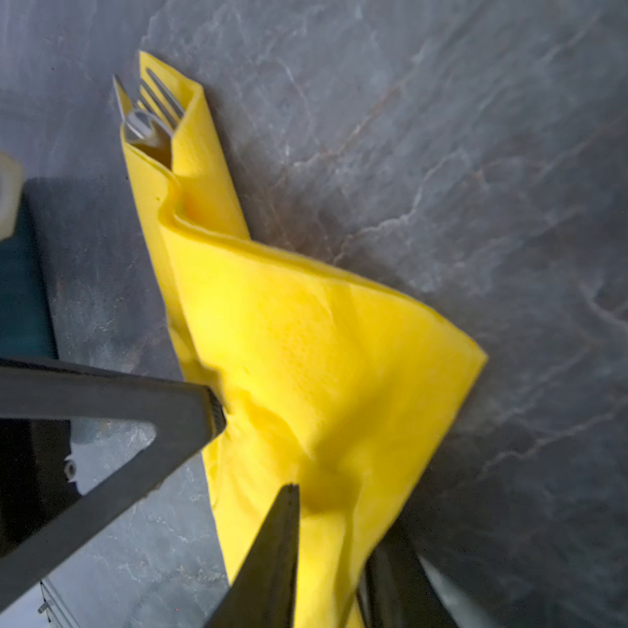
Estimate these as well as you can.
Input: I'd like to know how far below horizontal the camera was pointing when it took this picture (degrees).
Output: 47 degrees
